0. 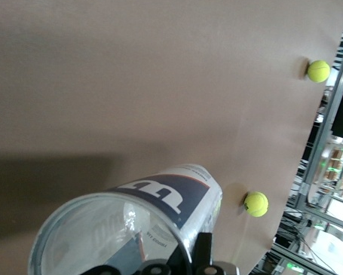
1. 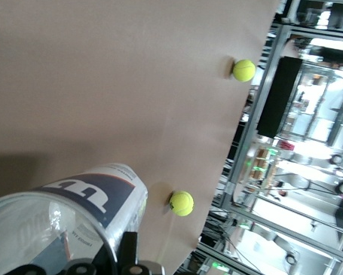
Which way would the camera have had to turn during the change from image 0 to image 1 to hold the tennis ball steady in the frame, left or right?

Left.

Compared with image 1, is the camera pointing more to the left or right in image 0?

Left.

